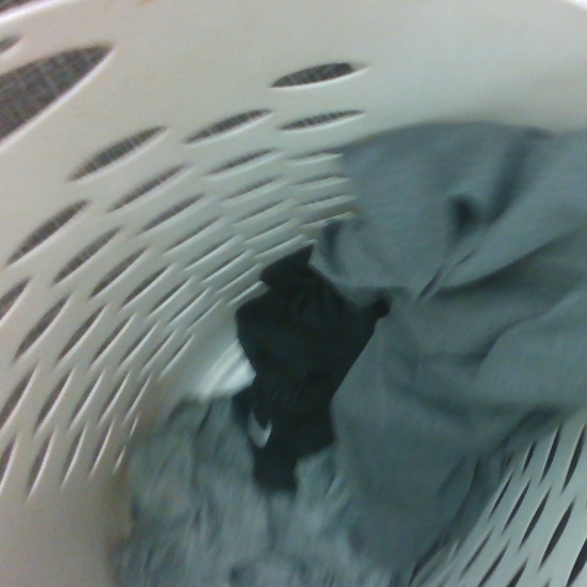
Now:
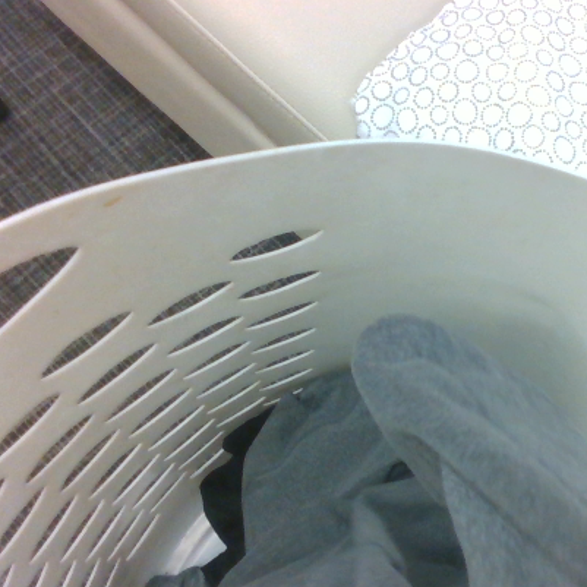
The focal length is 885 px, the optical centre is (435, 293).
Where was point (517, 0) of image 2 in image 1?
out of view
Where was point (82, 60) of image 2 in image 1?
out of view
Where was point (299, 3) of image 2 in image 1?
out of view
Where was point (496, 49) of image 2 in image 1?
out of view
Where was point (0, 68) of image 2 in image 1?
out of view
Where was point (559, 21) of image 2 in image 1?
out of view
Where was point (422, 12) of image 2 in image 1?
out of view
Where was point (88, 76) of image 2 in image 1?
out of view
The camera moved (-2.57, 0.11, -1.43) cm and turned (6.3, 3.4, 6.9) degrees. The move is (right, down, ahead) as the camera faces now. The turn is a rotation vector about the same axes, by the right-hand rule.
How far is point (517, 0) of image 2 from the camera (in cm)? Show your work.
Match in image 1: out of view, so can't triangulate
Depth: about 54.9 cm
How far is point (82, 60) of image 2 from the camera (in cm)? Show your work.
Match in image 1: out of view, so can't triangulate
Depth: about 119.0 cm
